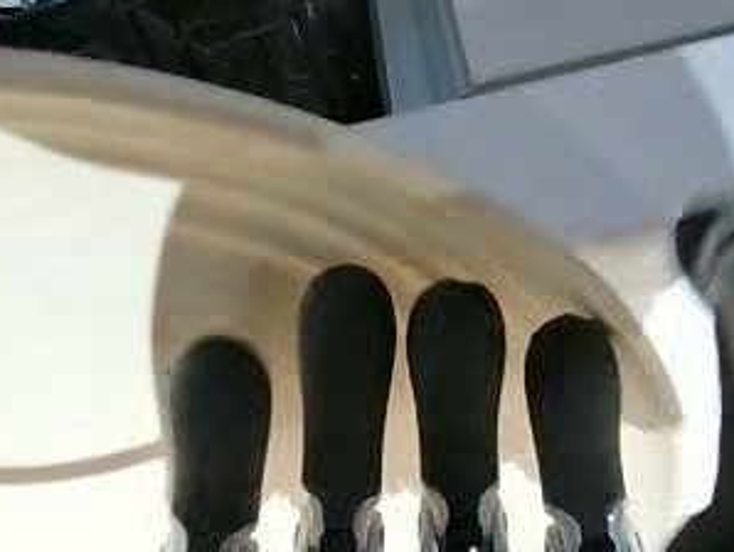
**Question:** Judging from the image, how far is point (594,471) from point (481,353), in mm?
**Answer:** 23 mm

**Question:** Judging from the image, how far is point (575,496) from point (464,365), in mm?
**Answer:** 24 mm

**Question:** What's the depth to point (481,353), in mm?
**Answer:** 102 mm

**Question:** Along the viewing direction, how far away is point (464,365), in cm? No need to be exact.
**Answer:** 10 cm

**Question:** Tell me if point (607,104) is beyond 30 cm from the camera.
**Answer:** no

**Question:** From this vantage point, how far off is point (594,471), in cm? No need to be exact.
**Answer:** 10 cm

